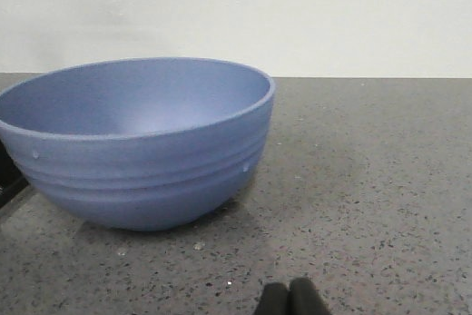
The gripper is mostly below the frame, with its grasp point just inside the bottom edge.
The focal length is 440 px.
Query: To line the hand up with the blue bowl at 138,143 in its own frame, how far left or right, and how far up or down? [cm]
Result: Left: 6.3 cm, up: 2.5 cm.
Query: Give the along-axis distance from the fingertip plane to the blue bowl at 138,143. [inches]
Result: 3.3 in.
